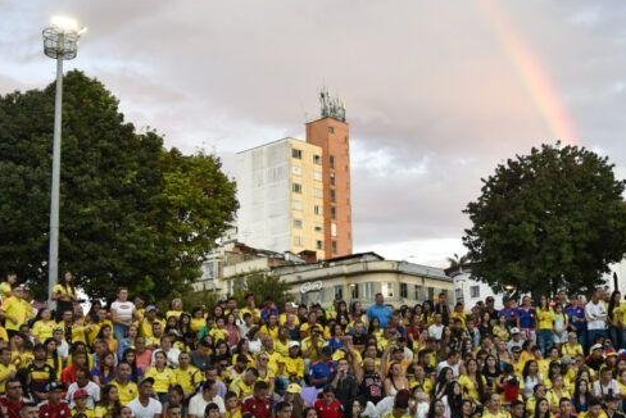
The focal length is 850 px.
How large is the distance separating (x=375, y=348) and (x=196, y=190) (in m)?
27.4

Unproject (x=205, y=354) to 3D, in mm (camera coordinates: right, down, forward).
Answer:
(-1903, 2626, 15514)

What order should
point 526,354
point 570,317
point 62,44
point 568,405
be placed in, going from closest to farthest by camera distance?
point 568,405, point 526,354, point 570,317, point 62,44

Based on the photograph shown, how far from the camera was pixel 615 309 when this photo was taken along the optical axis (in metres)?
19.4

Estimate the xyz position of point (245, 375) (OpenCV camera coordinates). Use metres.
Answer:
(-1.11, 2.78, 14.29)

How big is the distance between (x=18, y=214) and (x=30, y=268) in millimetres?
1994

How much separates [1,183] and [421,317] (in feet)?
55.9

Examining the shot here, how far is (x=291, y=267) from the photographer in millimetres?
71194

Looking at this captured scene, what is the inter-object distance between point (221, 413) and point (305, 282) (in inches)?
2230

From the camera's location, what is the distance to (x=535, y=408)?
14.0 meters

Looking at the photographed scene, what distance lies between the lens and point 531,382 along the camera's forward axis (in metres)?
15.6

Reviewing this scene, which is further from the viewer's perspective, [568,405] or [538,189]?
[538,189]

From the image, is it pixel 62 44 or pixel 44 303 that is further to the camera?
pixel 62 44

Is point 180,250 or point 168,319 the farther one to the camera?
point 180,250

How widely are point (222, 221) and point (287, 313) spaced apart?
25.7 meters

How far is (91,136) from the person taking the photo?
32.7 metres

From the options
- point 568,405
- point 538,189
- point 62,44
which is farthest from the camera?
point 538,189

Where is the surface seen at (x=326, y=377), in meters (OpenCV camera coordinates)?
(0.24, 3.02, 15.16)

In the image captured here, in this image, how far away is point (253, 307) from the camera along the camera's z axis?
1785 centimetres

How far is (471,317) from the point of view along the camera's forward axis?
64.7 ft

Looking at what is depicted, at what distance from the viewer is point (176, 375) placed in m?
14.4

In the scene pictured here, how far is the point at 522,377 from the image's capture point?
15.9m

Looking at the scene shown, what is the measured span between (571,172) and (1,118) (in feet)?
70.8
